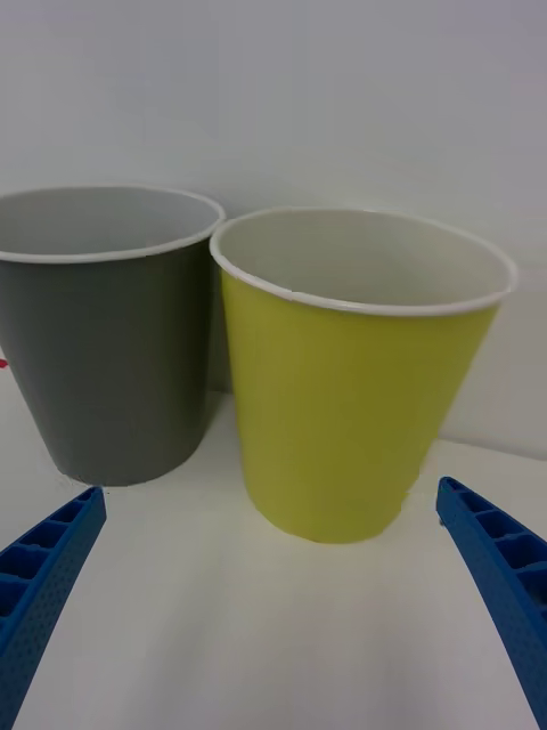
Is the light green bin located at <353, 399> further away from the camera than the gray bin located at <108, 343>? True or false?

false

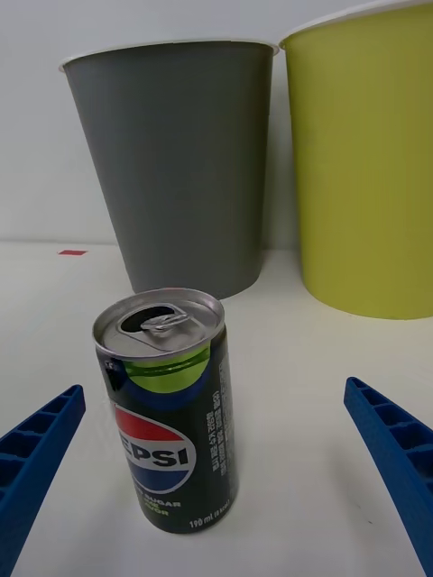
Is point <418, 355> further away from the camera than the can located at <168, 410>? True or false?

true

